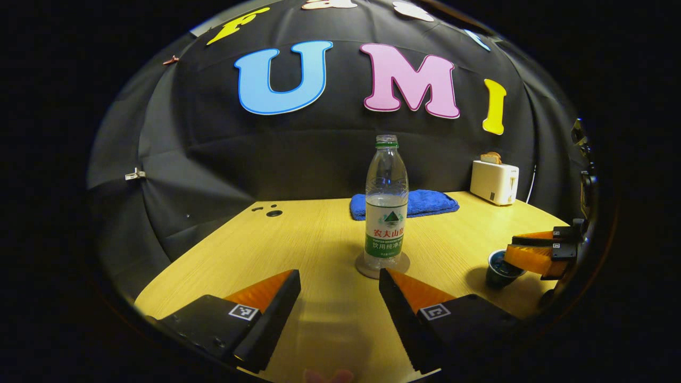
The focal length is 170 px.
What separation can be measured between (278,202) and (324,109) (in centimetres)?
40.7

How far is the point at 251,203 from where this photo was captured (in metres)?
0.60

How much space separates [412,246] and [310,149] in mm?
411

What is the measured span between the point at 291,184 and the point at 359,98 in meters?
0.38

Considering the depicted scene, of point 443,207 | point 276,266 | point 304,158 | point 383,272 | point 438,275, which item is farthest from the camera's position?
point 304,158

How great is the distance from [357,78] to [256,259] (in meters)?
0.58

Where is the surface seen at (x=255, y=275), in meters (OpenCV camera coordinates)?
(-0.144, 0.157, 0.233)

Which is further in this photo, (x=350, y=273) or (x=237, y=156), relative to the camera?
(x=237, y=156)

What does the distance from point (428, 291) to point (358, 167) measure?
478 millimetres

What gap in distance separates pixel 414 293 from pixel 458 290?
0.16m

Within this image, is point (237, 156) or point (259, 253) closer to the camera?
point (259, 253)

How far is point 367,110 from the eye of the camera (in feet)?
1.43

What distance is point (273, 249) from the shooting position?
1.044 ft

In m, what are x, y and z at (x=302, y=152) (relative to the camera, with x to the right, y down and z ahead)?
(-0.116, -0.147, 0.506)

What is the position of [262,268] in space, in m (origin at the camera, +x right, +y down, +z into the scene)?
(-0.139, 0.150, 0.256)

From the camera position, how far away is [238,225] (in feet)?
1.41

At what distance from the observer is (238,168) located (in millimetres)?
515

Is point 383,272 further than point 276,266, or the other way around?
point 276,266

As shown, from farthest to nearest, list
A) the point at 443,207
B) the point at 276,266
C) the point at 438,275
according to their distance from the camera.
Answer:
the point at 443,207
the point at 276,266
the point at 438,275

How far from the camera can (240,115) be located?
0.42 m

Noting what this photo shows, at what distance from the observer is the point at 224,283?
19.9cm

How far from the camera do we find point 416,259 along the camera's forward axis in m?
0.26

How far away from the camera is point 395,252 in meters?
0.24
